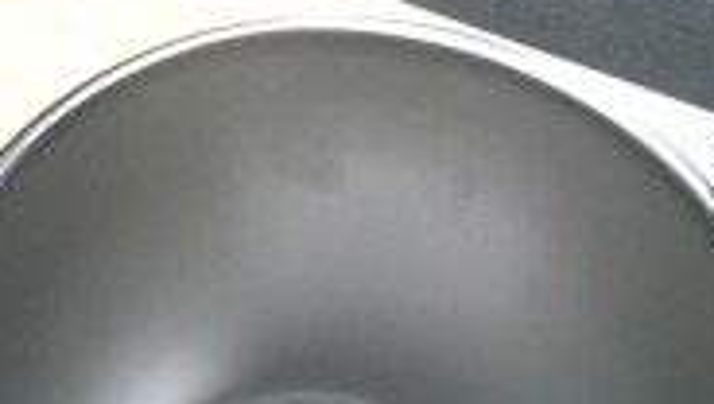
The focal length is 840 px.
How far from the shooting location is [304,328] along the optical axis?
0.108 m

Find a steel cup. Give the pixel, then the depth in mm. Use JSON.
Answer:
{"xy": [366, 289], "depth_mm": 106}

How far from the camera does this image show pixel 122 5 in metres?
0.427

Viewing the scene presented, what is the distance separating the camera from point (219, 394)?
0.352 feet

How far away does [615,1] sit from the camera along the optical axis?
1.501m

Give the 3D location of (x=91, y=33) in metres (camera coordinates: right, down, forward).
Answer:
(-0.136, -0.086, 0.412)

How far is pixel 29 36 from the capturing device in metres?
0.408

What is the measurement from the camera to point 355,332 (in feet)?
0.357

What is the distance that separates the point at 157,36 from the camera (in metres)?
0.413

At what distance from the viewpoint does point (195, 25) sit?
0.420 m

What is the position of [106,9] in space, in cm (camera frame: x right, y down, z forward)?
(-13.2, -10.1, 42.5)
